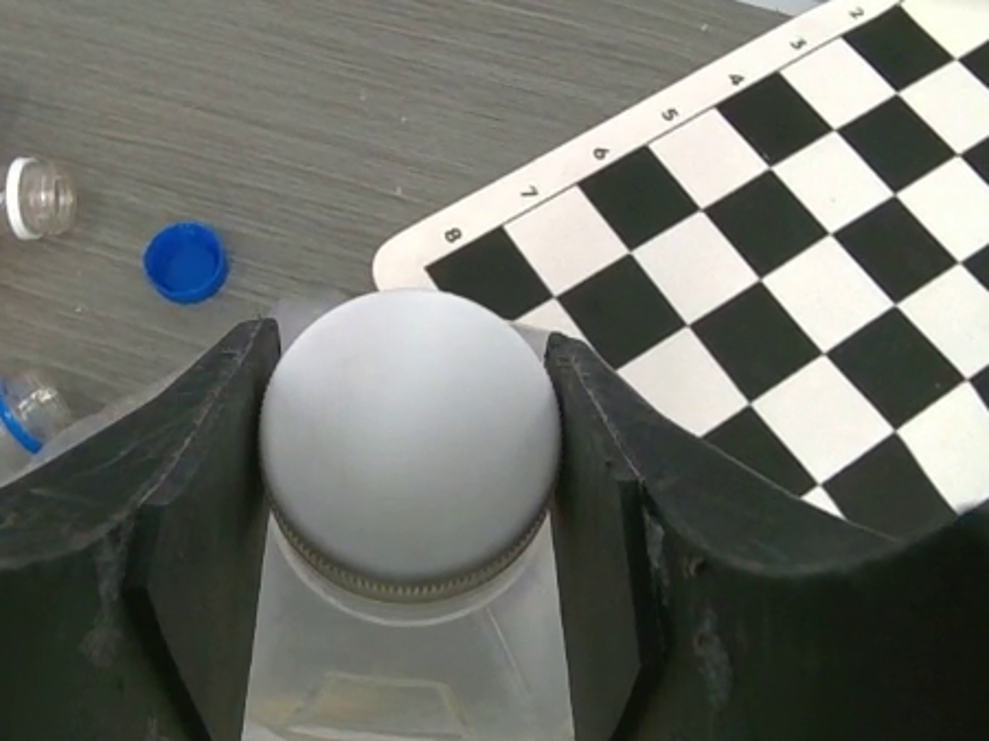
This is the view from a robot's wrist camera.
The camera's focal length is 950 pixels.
Query: Pick the item nearer the photo's right edge: the white cap at pixel 408,422 or the blue cap at pixel 183,261?
Result: The white cap
Query: If x runs from the photo's left edge rightward, is the blue cap at pixel 183,261's x minus the white cap at pixel 408,422's x positive?
Result: No
Query: Which of the blue cap at pixel 183,261 or the white cap at pixel 408,422 survives longer if the picture is cropped downward from its top?
Result: The white cap
Query: If the camera were focused on the blue cap at pixel 183,261, would switching to the white cap at pixel 408,422 mean focusing farther away?
Result: No
